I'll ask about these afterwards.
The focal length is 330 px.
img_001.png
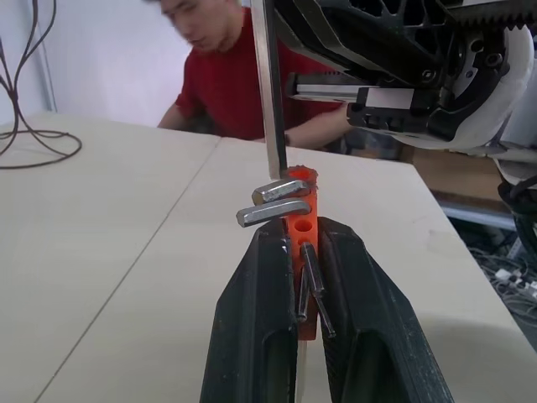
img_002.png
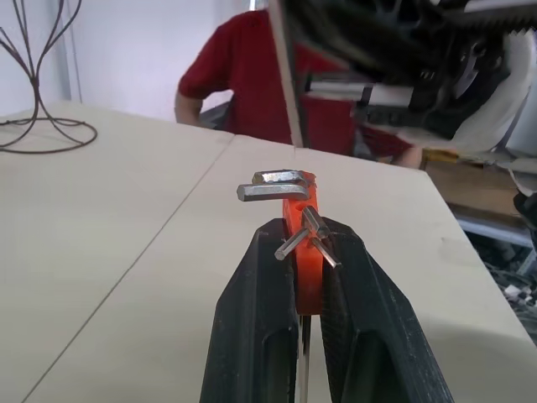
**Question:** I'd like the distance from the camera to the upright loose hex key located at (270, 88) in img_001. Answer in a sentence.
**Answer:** The camera's distance to the upright loose hex key located at (270, 88) in img_001 comes out to 88 mm.

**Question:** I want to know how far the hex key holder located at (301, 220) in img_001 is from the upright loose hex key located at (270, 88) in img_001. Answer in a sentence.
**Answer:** Between the hex key holder located at (301, 220) in img_001 and the upright loose hex key located at (270, 88) in img_001, the distance is 36 mm.

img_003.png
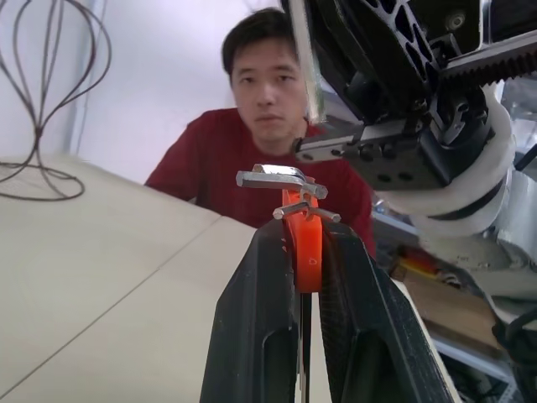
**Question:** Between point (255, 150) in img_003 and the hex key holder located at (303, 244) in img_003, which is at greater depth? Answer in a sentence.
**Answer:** Comparing how far point (255, 150) in img_003 and the hex key holder located at (303, 244) in img_003 are from the camera, the farther is point (255, 150) in img_003.

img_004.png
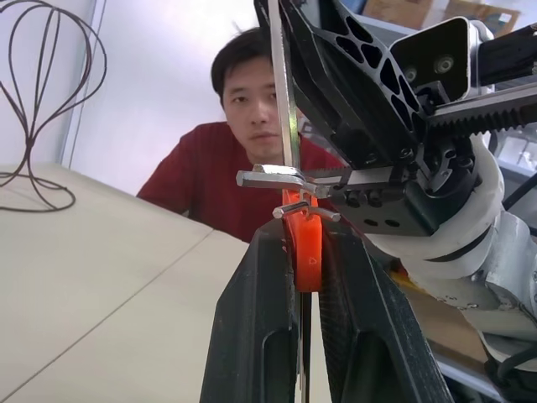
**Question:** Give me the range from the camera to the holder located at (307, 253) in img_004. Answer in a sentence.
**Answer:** The camera sees the holder located at (307, 253) in img_004 at a depth of 81 mm.

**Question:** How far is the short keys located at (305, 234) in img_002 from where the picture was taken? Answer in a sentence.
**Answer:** The short keys located at (305, 234) in img_002 is at a depth of 76 mm.

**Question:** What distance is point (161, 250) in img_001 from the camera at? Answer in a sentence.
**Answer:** From the lens, point (161, 250) in img_001 is about 352 mm away.

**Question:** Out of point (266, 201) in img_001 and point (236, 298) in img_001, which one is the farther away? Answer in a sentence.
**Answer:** Depth comparison of point (266, 201) in img_001 and point (236, 298) in img_001: the farther is point (266, 201) in img_001.

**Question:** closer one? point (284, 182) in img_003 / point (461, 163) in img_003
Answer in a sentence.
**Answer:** Looking at point (284, 182) in img_003 and point (461, 163) in img_003, what sits nearer the lens is point (284, 182) in img_003.

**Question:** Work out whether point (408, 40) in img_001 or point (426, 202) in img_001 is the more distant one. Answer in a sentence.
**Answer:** For point (408, 40) in img_001 versus point (426, 202) in img_001, the deeper object is point (426, 202) in img_001.

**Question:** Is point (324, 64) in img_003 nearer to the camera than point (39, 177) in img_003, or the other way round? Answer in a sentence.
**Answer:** The nearer to the camera, of point (39, 177) in img_003 and point (324, 64) in img_003, is point (324, 64) in img_003.

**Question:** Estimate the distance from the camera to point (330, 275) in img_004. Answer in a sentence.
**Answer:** Along the camera's viewing axis, point (330, 275) in img_004 is 75 mm out.

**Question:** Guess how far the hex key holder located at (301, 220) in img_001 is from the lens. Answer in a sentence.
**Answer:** The camera depth at the hex key holder located at (301, 220) in img_001 is 88 mm.

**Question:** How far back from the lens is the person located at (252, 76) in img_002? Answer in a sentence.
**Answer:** From the look of it, the person located at (252, 76) in img_002 is 819 mm from the camera.

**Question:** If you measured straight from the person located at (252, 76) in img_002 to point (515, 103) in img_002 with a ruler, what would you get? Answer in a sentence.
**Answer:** The estimated distance from point (515, 103) in img_002 to the person located at (252, 76) in img_002 is 756 mm.

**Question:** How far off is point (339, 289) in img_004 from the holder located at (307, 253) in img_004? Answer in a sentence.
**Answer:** The holder located at (307, 253) in img_004 and point (339, 289) in img_004 sit about 15 mm from each other.

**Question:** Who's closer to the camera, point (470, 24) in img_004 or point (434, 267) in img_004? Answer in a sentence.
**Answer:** When point (470, 24) in img_004 and point (434, 267) in img_004 are compared by distance to the camera, the closer is point (470, 24) in img_004.

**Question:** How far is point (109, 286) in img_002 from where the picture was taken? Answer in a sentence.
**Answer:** Point (109, 286) in img_002 has a depth from the camera of 289 mm.

